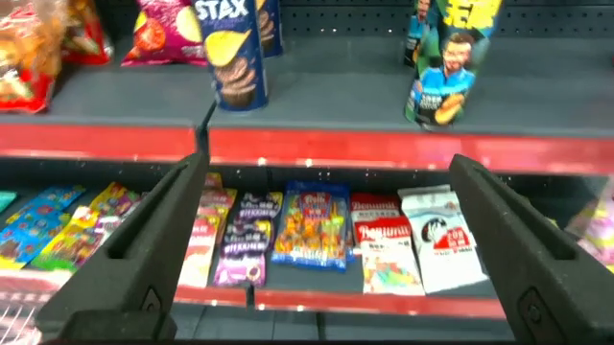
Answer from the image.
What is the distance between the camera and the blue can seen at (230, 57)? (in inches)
13.4
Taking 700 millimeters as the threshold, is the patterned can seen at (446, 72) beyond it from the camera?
no
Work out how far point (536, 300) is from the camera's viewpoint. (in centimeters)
7.9
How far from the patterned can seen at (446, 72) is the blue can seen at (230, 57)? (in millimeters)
224
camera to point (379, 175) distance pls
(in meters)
0.800
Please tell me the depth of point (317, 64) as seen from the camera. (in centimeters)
48.4
